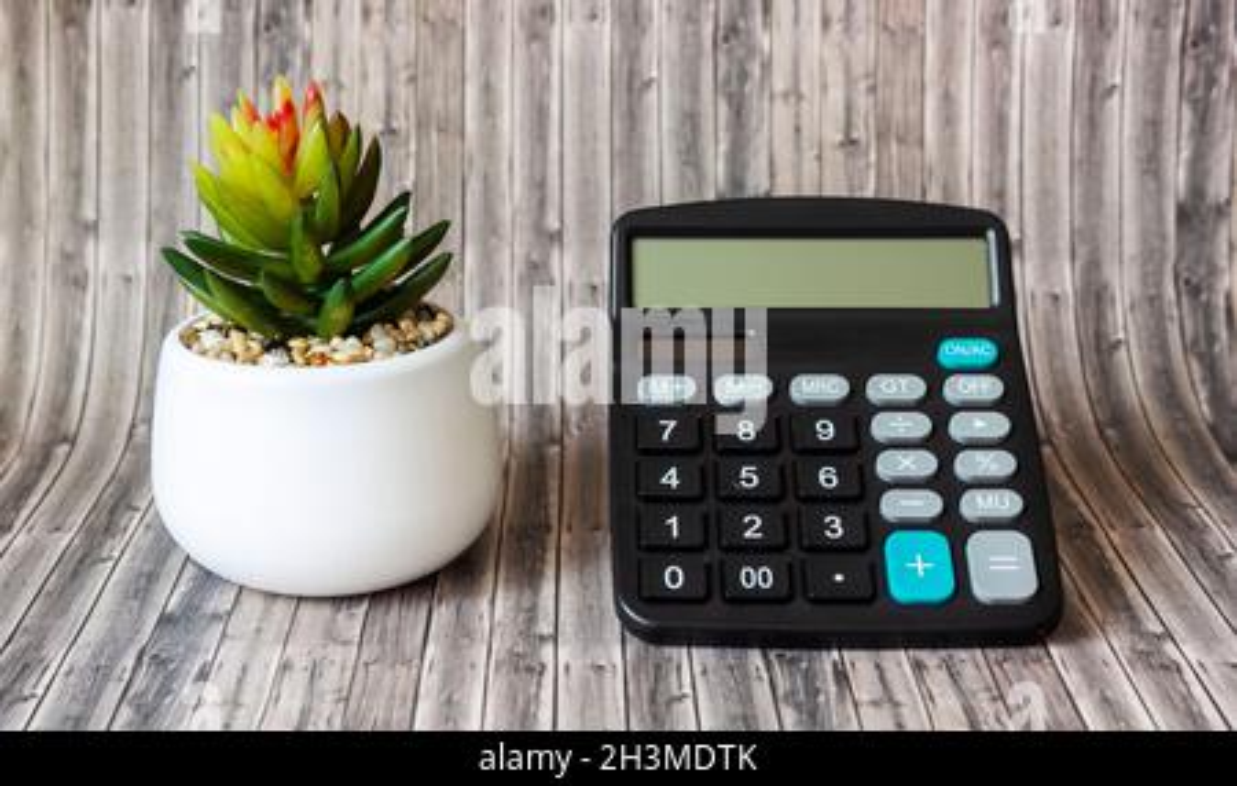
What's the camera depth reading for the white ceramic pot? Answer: 666 millimeters.
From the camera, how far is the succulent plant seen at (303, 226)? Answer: 666 millimeters.
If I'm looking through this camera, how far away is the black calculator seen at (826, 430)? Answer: 703 millimeters.
